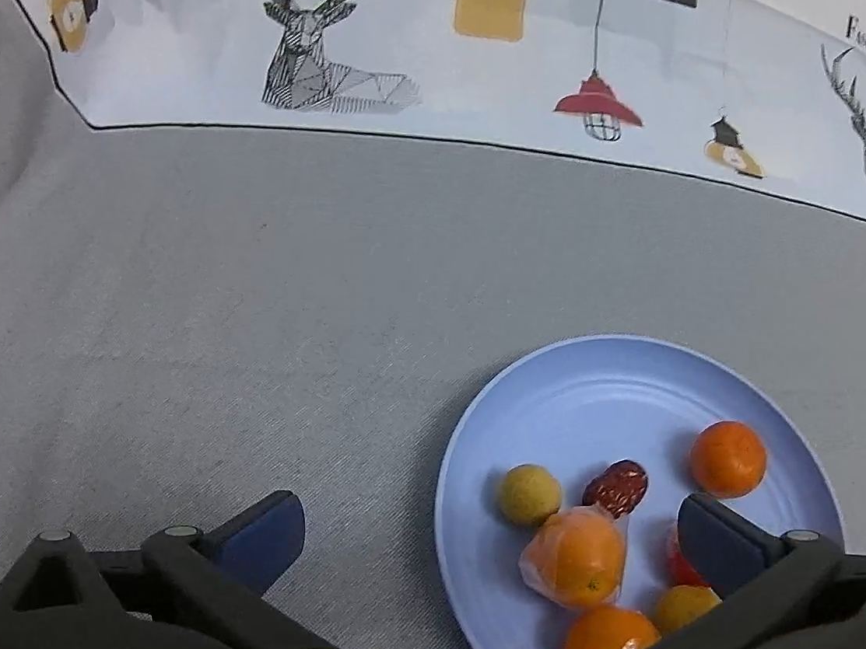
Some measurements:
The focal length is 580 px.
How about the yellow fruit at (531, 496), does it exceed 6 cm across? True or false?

false

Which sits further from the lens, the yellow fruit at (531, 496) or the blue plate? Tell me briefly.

The blue plate.

